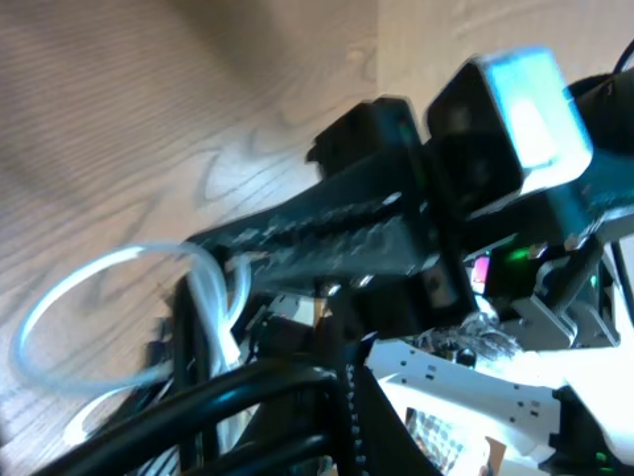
**Question:** Check which of the spot at (509, 390) and the spot at (91, 328) is farther from the camera.
**Answer:** the spot at (509, 390)

**Question:** Check which of the spot at (453, 217) and the spot at (419, 93) is farther from the camera.
**Answer:** the spot at (419, 93)

**Question:** Check which of the spot at (621, 385) and the spot at (165, 48) is farther from the camera.
**Answer:** the spot at (165, 48)

**Question:** Estimate the camera's range to the spot at (132, 287). (in mm) No need to be exact.
**Answer:** 362 millimetres

**Question:** What is the direct line distance between the spot at (132, 287) and the spot at (621, 385)? (in mm) No need to be exact.
**Answer:** 382 millimetres

**Question:** What is the direct line distance between the spot at (91, 328) and the spot at (453, 217)? (in mm) No need to be exact.
**Answer:** 291 millimetres

